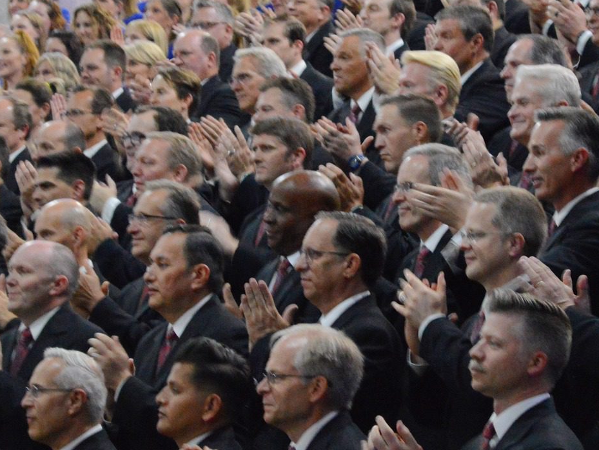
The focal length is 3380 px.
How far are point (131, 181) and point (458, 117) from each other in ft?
5.62

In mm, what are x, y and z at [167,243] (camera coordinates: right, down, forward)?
(-381, 54, 9753)

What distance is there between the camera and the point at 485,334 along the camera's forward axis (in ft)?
24.3

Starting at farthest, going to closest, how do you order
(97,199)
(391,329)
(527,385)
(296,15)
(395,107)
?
1. (296,15)
2. (97,199)
3. (395,107)
4. (391,329)
5. (527,385)

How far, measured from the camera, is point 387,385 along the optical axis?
28.7 ft

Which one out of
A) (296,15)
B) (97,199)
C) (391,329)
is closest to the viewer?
(391,329)

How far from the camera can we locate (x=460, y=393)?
27.0 ft

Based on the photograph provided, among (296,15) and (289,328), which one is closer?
(289,328)

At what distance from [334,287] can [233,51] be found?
6778 millimetres

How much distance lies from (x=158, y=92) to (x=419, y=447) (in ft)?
20.0

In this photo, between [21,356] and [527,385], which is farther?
[21,356]

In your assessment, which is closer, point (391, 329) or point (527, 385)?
point (527, 385)

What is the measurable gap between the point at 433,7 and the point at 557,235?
25.1 feet

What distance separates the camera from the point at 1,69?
17.0 meters

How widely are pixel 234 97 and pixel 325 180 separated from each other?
3994mm

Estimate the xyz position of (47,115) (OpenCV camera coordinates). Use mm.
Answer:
(-1102, -479, 14791)

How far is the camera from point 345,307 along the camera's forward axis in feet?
29.6

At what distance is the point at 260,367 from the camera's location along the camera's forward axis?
9.04 metres

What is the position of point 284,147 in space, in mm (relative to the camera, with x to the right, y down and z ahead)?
(-48, -251, 10960)

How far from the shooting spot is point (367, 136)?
40.3ft

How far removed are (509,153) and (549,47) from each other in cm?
39

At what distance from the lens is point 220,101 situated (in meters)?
14.1

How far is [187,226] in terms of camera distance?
988 cm
